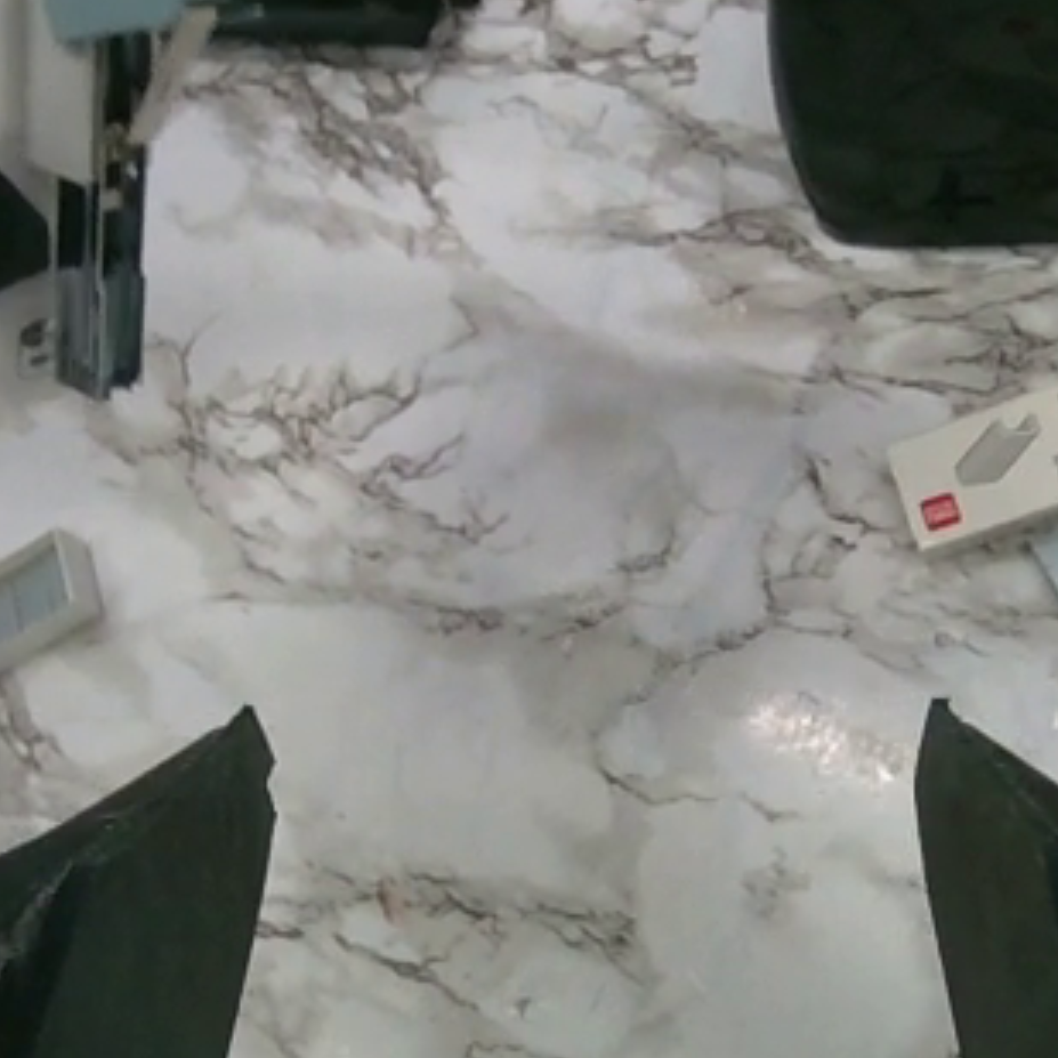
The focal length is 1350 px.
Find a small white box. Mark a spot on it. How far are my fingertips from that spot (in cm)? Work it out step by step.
Where the fingertips would meet: at (590, 764), depth ≈ 14.9 cm
Small white box: at (1035, 457), depth ≈ 32.4 cm
Ahead = object depth - fingertip depth = 32.4 - 14.9 = 17.5 cm
Right of the fingertips ≈ 10.0 cm
Down from the fingertips ≈ -5.1 cm
Straight-line distance = sqrt(ahead^2 + right^2 + down^2) = sqrt(17.5^2 + 10.0^2 + (-5.1)^2) = 20.8 cm
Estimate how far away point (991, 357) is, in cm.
35.3
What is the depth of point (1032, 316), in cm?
35.3
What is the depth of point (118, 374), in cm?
31.8
